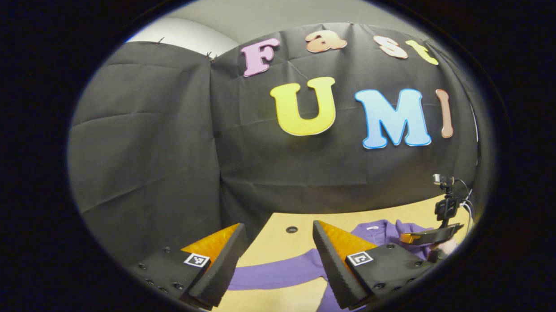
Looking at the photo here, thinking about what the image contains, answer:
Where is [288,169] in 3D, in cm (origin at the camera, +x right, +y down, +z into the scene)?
(2.7, 4.1, 38.1)

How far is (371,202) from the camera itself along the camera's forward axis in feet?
1.029

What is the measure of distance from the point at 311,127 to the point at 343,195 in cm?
21.5

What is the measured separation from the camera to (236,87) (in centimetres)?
40.2

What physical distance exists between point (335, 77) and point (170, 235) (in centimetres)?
66.8

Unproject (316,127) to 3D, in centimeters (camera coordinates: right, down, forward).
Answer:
(9.4, -7.9, 33.2)

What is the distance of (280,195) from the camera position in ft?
1.300

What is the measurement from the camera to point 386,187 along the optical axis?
0.295 metres

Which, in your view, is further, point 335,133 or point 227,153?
point 227,153

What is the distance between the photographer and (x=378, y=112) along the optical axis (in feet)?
0.908

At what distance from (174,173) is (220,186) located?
0.193m

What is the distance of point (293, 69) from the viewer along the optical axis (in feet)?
1.075

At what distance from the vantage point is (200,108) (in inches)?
16.09

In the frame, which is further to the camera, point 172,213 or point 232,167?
point 232,167

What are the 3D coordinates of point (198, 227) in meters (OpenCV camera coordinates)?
(-0.264, 0.263, 0.361)

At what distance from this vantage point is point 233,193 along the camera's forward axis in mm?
459

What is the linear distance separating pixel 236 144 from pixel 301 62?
340 mm

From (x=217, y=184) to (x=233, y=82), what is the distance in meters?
0.407

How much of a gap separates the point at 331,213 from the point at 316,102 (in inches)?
13.64

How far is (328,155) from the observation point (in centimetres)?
33.6
